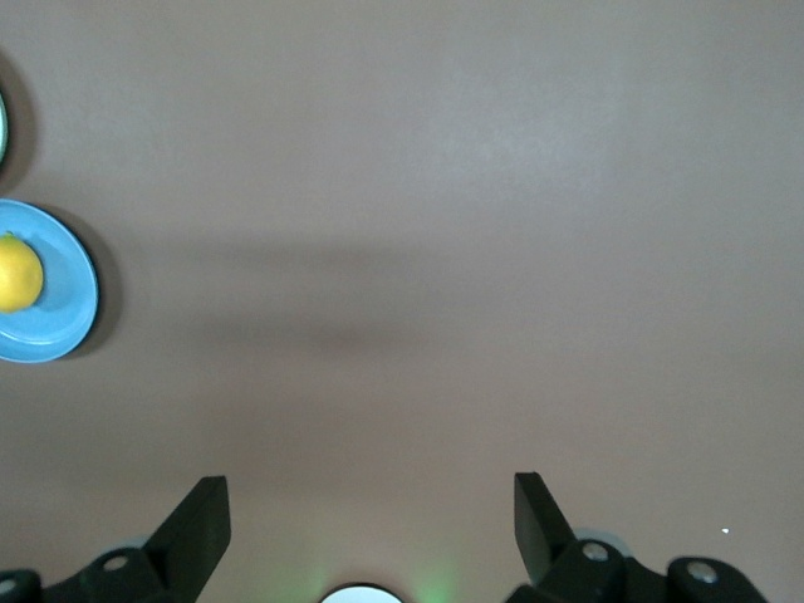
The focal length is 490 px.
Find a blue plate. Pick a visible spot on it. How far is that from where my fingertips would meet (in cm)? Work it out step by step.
Where the fingertips would meet: at (373, 480), depth ≈ 16.4 cm
Blue plate: at (38, 333), depth ≈ 60.3 cm
Ahead = object depth - fingertip depth = 60.3 - 16.4 = 43.9 cm
Right of the fingertips ≈ -44.9 cm
Down from the fingertips ≈ -2.2 cm
Distance = sqrt(ahead^2 + right^2 + down^2) = sqrt(43.9^2 + (-44.9)^2 + (-2.2)^2) = 62.8 cm
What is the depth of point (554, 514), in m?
0.122
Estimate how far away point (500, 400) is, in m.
0.606
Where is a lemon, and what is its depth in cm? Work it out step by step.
Pixel: (20, 266)
Edges: (21, 241), (21, 308)
Apparent span = 308 - 241 = 67 px
True span ≈ 7.6 cm
Depth = focal length * true span / apparent span = 490 * 7.6 / 67 = 55.6 cm
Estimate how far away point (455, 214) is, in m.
0.555
